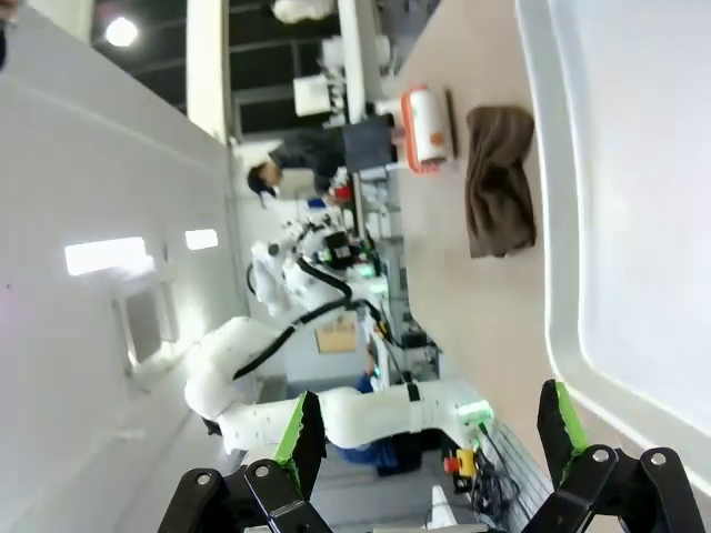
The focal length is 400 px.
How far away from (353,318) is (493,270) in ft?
9.25

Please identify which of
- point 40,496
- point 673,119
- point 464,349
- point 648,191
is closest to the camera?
point 673,119

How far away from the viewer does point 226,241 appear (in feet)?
16.67

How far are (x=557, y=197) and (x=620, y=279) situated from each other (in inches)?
3.27

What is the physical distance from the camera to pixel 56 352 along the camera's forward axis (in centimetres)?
169.2

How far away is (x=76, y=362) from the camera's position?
184.6 cm

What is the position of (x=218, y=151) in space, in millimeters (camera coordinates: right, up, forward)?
(-1794, 1742, 5167)

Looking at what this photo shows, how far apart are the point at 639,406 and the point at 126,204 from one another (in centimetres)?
312.6

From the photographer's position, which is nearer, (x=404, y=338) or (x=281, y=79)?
(x=404, y=338)

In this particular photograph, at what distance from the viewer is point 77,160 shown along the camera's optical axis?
2.04 metres

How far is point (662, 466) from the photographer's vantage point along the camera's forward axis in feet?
0.21

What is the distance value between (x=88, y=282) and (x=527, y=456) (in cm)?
239.9

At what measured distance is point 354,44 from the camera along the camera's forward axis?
5.506 feet

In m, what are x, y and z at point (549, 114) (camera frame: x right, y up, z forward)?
(0.157, 0.129, 0.275)

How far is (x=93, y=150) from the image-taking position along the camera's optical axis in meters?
2.23

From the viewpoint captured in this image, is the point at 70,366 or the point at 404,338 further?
the point at 404,338

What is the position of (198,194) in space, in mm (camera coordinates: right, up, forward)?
(-1687, 938, 4249)

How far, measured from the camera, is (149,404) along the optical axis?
2.60 m

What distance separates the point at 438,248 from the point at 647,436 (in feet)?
1.86

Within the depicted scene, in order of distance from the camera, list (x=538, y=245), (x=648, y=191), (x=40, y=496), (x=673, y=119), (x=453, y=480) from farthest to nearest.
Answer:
(x=40, y=496) > (x=453, y=480) > (x=538, y=245) > (x=648, y=191) > (x=673, y=119)

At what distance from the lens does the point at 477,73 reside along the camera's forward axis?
43.7 cm

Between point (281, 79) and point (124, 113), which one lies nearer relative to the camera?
point (124, 113)

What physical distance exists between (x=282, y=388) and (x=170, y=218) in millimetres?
3625
